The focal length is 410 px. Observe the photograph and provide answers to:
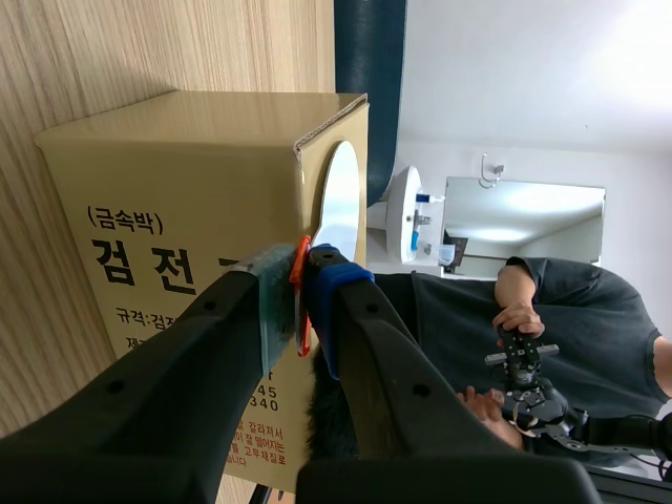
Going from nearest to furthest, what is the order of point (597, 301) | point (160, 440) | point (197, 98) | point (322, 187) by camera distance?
point (160, 440)
point (322, 187)
point (197, 98)
point (597, 301)

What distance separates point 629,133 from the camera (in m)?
2.118

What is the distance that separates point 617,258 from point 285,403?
2668 mm

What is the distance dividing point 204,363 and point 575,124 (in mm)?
2492

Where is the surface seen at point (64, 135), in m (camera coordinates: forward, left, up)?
(0.146, 0.100, 0.041)

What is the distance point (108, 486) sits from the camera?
0.041 m

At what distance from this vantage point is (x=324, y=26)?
0.458m

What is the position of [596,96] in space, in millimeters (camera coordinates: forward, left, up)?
(1837, -1151, 695)

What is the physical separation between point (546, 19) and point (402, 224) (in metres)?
1.226

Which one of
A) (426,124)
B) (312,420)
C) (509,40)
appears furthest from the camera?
(426,124)

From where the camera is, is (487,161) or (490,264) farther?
(490,264)

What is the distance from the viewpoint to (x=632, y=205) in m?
2.313

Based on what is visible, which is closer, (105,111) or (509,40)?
(105,111)

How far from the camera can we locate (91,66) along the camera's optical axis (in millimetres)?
168

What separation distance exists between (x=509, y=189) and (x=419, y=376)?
275.7cm

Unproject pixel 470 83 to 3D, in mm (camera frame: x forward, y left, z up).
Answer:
(1920, -603, 781)

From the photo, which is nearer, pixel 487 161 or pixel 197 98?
pixel 197 98

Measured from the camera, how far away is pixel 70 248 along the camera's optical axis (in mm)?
168

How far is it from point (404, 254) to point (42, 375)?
232.5cm

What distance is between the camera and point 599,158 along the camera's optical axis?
237.6 centimetres

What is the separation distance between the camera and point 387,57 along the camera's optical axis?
575mm

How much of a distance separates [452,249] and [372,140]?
2.181 metres

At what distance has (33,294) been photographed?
154 mm
